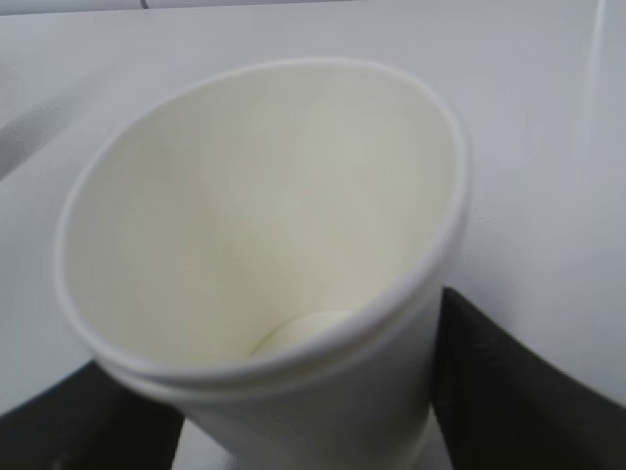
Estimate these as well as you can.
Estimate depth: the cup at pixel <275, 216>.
It's 130 millimetres away.
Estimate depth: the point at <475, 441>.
It's 89 millimetres away.
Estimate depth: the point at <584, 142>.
It's 204 millimetres away.
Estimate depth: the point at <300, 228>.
It's 134 millimetres away.
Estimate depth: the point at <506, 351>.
It's 85 millimetres away.
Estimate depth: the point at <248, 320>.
It's 146 millimetres away.
